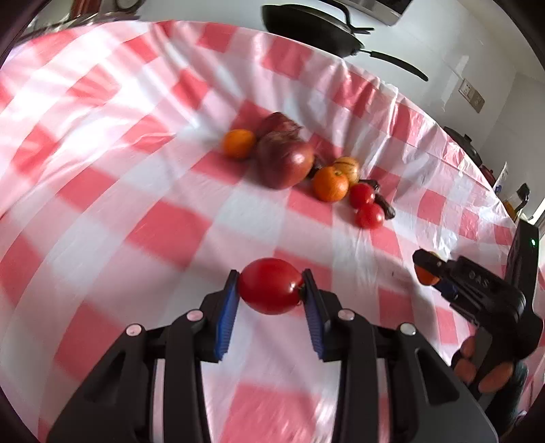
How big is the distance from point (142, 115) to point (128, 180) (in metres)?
0.105

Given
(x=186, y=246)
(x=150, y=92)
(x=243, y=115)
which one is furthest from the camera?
(x=243, y=115)

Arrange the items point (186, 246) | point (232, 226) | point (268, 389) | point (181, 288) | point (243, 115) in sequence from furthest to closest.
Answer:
point (243, 115) > point (232, 226) > point (186, 246) > point (181, 288) > point (268, 389)

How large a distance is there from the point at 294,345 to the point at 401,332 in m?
0.084

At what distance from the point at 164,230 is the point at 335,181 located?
18.9 centimetres

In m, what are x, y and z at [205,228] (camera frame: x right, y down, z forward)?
(-0.055, 0.003, 0.168)

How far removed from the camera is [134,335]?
0.062 m

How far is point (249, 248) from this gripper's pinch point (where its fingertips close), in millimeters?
46

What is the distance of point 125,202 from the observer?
6.07 inches

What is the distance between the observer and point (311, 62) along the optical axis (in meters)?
0.216

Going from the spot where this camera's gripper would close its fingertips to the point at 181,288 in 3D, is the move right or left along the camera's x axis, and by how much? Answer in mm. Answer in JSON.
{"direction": "left", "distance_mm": 61}

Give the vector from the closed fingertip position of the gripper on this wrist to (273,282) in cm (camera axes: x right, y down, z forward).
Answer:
(0.1, -0.5, -2.3)

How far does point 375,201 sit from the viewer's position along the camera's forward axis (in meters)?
0.264

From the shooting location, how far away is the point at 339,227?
9.11 inches

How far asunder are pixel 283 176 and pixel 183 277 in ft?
0.448

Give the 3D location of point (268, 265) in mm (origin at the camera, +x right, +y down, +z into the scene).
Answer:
(-2, 22, 114)

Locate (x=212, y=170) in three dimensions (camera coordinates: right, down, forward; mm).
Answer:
(-67, -61, 224)

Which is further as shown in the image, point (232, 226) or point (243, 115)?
point (243, 115)

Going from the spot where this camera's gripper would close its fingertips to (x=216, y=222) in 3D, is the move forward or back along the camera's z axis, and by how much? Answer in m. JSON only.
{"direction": "forward", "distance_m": 0.046}

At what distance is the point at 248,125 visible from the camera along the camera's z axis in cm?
28.2

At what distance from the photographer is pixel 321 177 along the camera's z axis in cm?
24.1

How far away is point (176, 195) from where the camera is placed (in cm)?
18.2

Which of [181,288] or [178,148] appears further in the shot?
[178,148]

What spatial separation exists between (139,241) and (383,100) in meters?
0.326

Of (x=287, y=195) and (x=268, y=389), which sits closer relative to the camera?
(x=268, y=389)

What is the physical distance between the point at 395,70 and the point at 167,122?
893 millimetres

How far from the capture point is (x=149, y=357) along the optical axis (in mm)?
61
